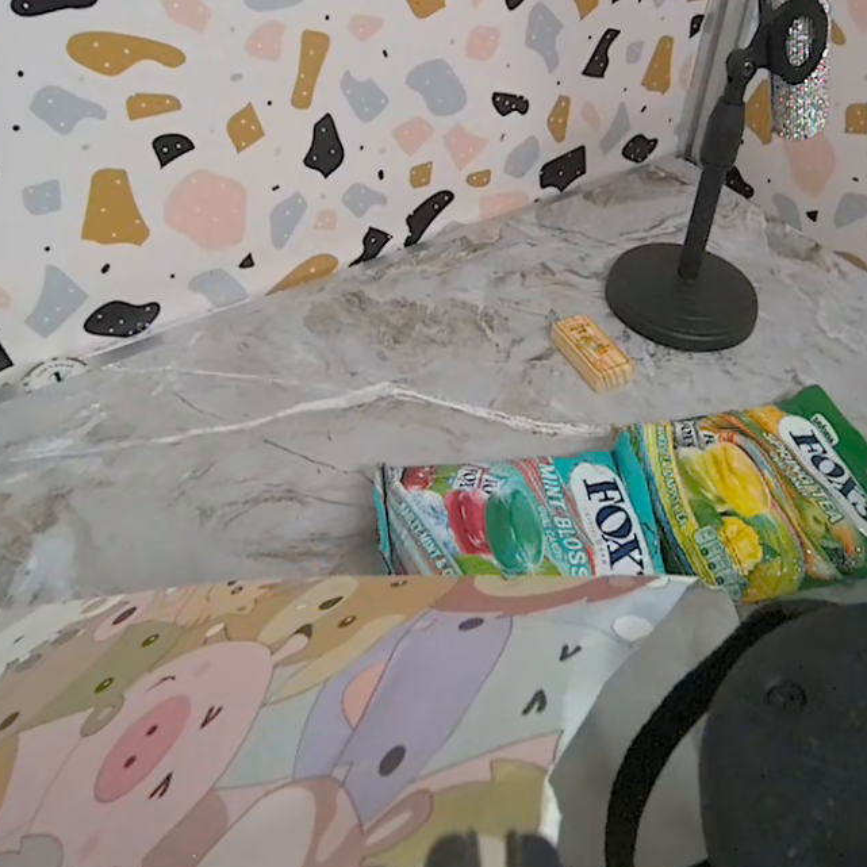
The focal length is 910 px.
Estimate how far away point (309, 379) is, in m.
0.58
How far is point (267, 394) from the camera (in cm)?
57.0
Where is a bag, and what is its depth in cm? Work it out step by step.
Position in the image: (517, 518)
Opposite edges: (378, 521), (651, 512)
Apparent size = sqrt((651 - 378)**2 + (521 - 512)**2) = 273 px
True size ~ 14.9 cm
Depth = focal length * true size / apparent size = 910 * 14.9 / 273 = 49.7 cm
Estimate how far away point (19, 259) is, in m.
0.55
